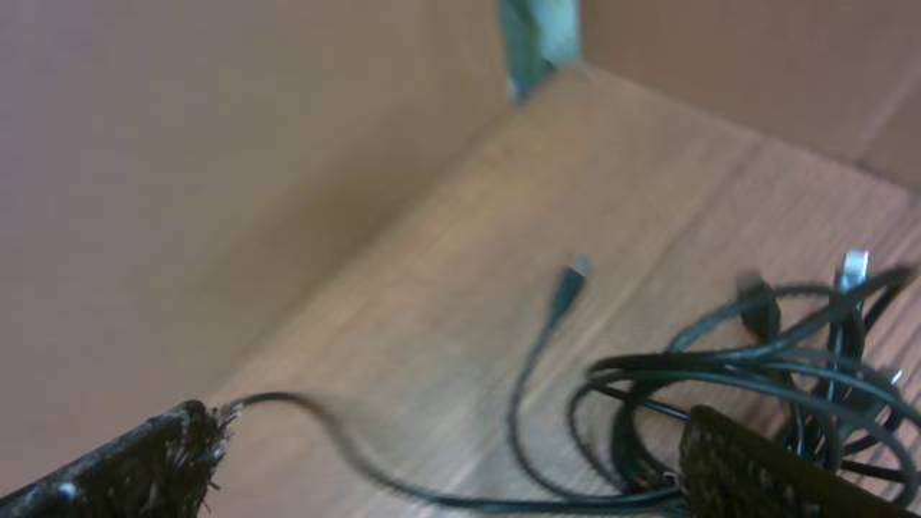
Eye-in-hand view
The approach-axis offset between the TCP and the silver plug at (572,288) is 0.188 m.
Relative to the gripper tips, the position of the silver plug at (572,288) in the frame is higher.
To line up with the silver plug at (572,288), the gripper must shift right.
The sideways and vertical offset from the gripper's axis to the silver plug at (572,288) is 0.072 m to the right and 0.069 m down.
